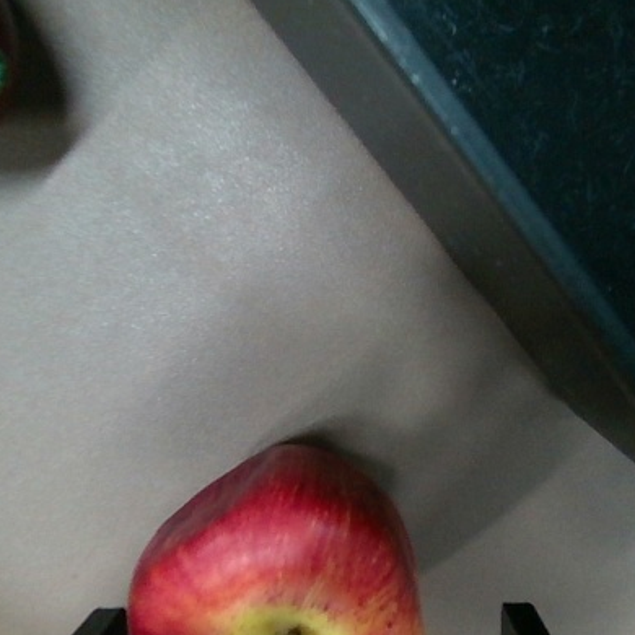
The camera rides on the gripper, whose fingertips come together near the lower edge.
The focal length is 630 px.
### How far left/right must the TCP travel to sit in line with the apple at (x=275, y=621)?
0.007 m to the left

